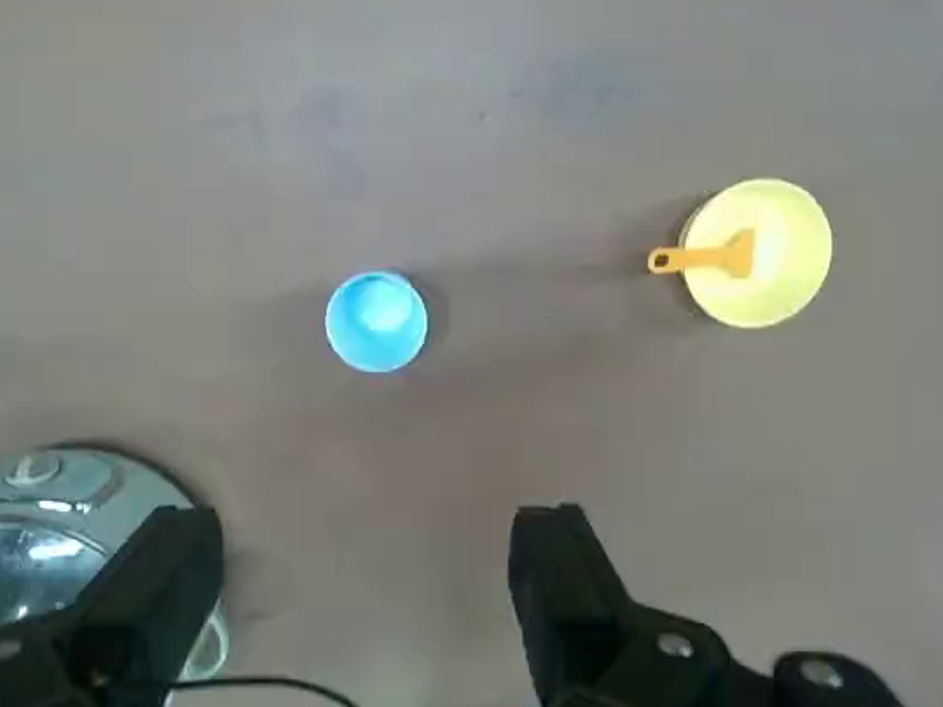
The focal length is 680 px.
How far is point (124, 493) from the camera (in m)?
0.552
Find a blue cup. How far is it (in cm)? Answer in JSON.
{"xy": [378, 320], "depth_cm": 58.3}
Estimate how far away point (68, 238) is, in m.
0.578
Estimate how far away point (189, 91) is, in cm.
55.2
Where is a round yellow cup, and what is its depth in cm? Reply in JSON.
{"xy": [791, 253], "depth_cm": 55.9}
